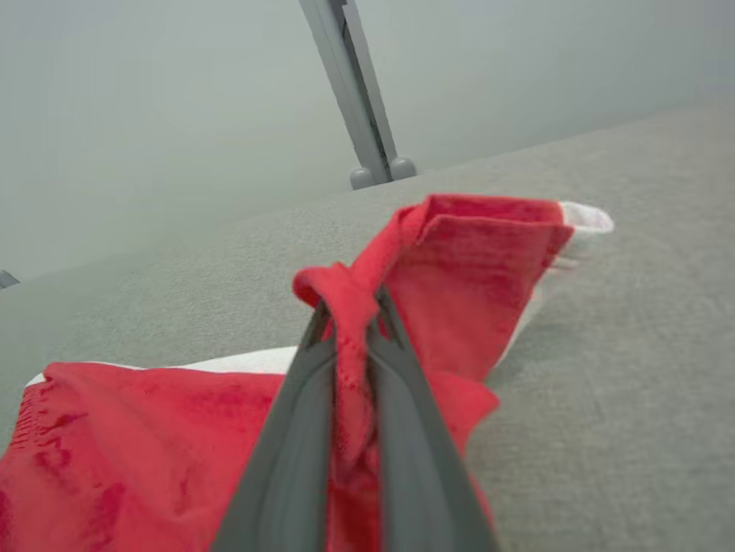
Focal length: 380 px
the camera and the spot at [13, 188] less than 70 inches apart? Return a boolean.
true

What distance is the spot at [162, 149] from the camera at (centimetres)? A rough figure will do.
62

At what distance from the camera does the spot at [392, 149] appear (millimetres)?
597

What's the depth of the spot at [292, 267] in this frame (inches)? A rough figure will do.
11

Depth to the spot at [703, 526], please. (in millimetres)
112

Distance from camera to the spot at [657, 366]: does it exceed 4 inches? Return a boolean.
true

